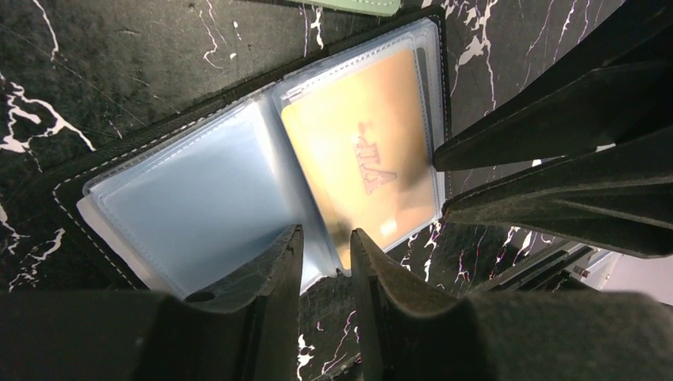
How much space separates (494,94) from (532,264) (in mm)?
239

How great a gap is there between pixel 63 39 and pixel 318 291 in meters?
0.14

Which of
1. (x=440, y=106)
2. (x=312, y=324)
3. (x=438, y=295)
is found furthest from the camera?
(x=312, y=324)

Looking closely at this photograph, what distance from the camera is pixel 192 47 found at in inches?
3.99

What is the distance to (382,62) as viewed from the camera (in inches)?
4.68

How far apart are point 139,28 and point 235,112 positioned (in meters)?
0.03

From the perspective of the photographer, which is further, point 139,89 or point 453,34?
point 453,34

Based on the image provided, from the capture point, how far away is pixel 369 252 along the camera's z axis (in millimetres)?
111

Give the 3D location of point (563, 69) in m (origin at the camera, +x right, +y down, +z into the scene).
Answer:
(0.080, -0.043, 0.116)

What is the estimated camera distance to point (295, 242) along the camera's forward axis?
5.09 inches

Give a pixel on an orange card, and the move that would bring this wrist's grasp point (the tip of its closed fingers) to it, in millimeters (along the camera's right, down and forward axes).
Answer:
(365, 151), offset (16, -34, -16)

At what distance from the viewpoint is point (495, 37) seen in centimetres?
17.8

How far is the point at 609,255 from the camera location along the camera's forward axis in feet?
1.78

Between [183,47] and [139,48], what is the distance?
12mm

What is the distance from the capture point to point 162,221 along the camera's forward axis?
0.11 meters

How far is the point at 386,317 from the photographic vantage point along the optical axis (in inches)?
2.41

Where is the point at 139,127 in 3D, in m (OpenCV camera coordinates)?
(-0.057, -0.020, 0.102)

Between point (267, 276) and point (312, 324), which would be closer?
point (267, 276)
